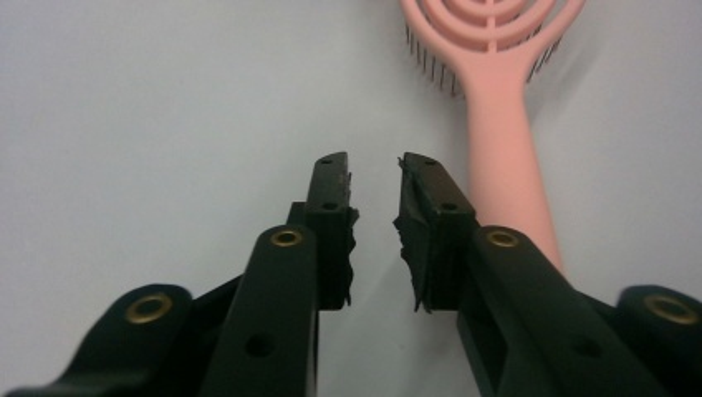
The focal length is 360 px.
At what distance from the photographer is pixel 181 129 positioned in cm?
17.1

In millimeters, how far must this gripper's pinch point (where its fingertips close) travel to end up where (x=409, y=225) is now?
15

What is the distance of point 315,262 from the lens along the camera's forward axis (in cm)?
7.1

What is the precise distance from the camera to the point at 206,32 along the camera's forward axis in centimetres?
19.0

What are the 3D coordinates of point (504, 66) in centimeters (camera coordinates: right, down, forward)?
(5.8, -5.0, 13.6)

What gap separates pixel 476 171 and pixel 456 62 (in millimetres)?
53

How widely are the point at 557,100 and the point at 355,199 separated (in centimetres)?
10.1

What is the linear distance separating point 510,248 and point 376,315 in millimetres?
73

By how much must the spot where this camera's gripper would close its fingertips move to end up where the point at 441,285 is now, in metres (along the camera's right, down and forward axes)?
(0.012, 0.019, -0.025)

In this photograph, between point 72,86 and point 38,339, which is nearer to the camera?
point 38,339

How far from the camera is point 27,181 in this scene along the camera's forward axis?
169 millimetres

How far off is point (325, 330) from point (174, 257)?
0.071 m

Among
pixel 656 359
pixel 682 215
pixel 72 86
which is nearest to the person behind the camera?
pixel 656 359

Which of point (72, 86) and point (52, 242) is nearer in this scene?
point (52, 242)

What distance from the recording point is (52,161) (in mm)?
172

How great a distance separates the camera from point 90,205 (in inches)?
6.38

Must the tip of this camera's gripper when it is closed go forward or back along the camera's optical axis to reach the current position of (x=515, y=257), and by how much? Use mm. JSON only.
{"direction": "back", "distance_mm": 39}

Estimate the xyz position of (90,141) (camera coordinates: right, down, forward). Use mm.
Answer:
(-127, -28, 174)

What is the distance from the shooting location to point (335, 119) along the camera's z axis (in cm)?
16.6

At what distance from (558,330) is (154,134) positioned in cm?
17.9

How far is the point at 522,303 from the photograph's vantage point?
0.199 feet

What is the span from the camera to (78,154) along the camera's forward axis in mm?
172

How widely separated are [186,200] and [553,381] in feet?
0.496

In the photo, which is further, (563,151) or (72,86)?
(72,86)

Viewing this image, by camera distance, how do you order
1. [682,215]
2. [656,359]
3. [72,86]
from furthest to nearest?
[72,86], [682,215], [656,359]

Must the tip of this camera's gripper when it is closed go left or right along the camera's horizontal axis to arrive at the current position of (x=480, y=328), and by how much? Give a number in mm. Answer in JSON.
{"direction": "right", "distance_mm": 19}

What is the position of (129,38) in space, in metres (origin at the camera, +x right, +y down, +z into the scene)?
(-0.120, -0.087, 0.194)
